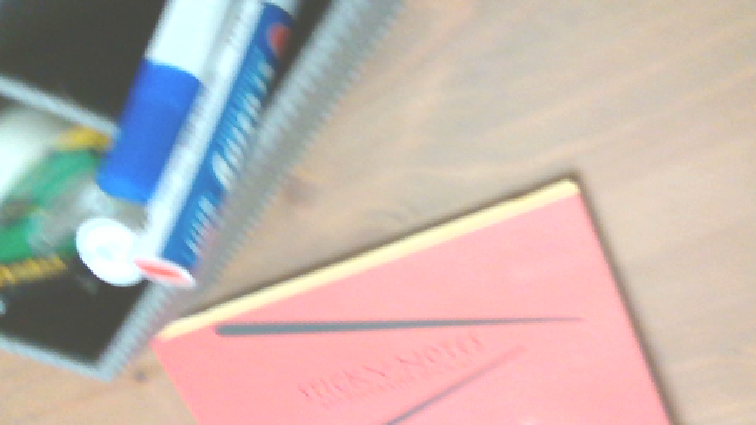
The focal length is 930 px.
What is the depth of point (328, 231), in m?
0.328
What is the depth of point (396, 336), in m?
0.334
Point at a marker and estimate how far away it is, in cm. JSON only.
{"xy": [212, 146], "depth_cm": 22.8}
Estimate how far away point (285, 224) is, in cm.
33.2
